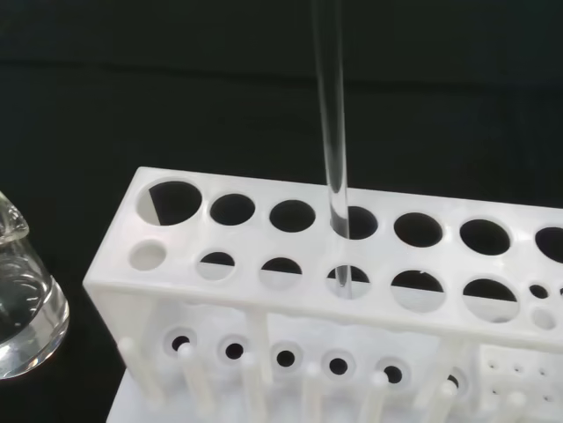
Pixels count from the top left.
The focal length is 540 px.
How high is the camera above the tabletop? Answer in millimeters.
277 mm
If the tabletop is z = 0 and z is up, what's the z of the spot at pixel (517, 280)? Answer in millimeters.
87 mm
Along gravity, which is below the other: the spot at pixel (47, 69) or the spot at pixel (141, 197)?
The spot at pixel (47, 69)
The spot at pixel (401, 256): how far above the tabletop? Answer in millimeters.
87 mm
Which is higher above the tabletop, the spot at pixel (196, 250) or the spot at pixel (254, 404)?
The spot at pixel (196, 250)
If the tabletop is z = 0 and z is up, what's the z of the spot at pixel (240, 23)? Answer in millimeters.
0 mm
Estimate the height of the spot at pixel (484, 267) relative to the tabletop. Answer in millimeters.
87 mm
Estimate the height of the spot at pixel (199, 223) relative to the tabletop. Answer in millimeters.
88 mm
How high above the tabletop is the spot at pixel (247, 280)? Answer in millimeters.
88 mm
